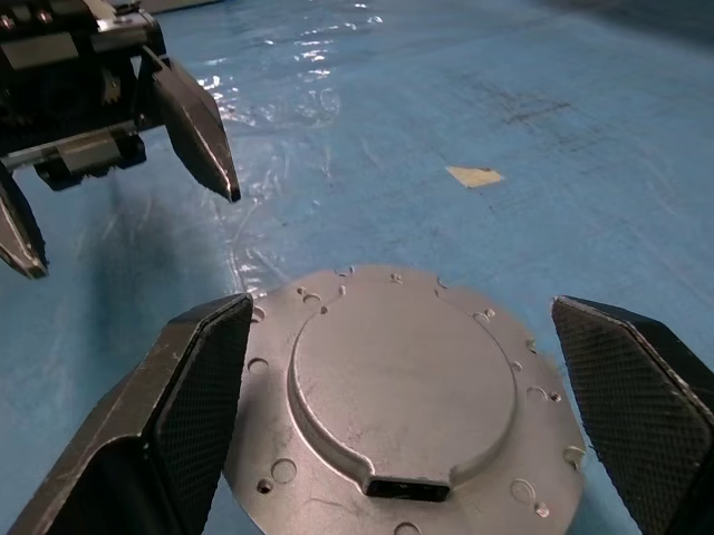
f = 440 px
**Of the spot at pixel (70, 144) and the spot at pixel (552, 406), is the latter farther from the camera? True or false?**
False.

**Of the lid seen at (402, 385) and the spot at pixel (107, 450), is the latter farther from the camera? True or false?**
False.

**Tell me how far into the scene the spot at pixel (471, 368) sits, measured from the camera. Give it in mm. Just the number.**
98

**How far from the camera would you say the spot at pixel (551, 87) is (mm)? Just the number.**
356

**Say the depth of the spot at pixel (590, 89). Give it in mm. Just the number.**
347

